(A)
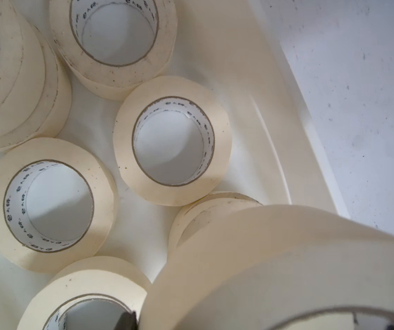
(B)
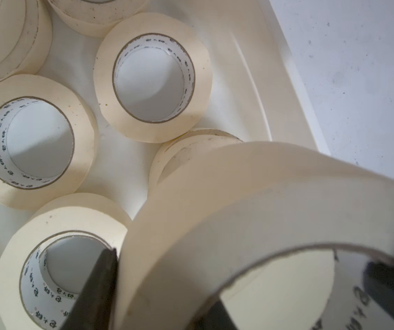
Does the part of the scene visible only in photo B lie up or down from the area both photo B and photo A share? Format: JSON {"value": "down"}
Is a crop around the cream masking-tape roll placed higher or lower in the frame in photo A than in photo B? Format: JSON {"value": "lower"}
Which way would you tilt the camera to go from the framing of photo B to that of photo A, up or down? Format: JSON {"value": "up"}
